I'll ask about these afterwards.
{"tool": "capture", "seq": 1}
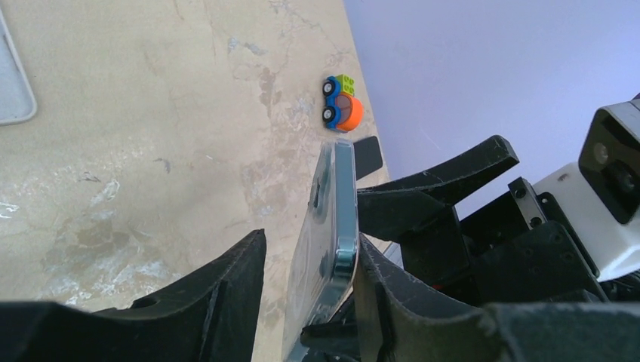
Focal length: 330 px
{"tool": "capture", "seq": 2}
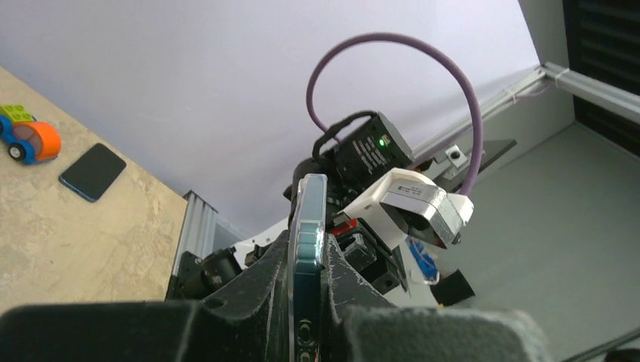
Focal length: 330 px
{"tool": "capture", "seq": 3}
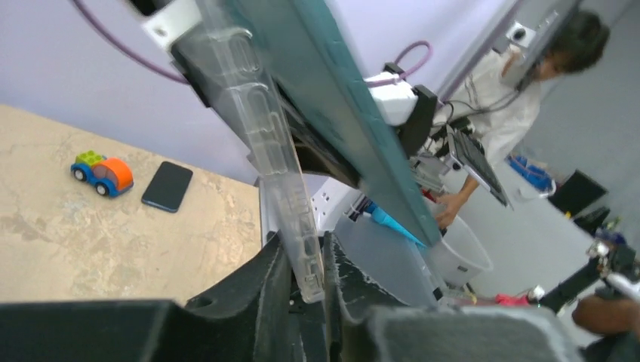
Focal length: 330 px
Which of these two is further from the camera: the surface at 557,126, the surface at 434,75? It's the surface at 557,126.
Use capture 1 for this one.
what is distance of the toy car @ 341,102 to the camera Looks like 56.1 cm.
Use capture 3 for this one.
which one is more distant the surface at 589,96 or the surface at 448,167 The surface at 589,96 is further away.
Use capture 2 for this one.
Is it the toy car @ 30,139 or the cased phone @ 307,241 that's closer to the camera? the cased phone
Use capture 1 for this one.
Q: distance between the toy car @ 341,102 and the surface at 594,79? About 40.2 cm apart.
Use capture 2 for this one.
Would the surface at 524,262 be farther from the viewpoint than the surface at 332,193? Yep.
